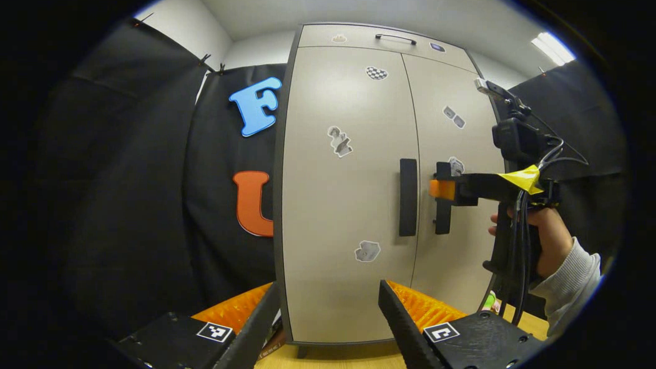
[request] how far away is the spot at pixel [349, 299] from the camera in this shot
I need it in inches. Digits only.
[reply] 12.5
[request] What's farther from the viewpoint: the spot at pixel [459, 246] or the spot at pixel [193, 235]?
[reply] spot at pixel [193, 235]
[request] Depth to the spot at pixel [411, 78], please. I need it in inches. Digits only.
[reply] 13.5
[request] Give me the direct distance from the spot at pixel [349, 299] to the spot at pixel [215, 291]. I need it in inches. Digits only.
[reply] 28.8
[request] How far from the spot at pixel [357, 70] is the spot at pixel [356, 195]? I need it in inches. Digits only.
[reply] 11.4
